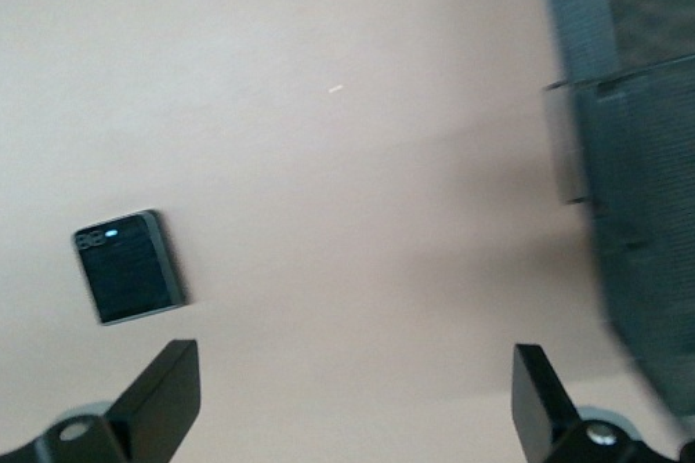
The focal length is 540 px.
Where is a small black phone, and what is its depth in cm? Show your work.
Pixel: (130, 270)
Edges: (112, 220), (144, 315)
Apparent size = √((144 - 112)² + (315 - 220)²) = 100 px
Physical size ≈ 8.5 cm
Distance from the camera = focal length · physical size / apparent size = 540 · 8.5 / 100 = 45.9 cm
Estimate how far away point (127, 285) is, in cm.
44.4
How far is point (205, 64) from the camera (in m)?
0.422
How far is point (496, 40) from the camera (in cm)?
40.1
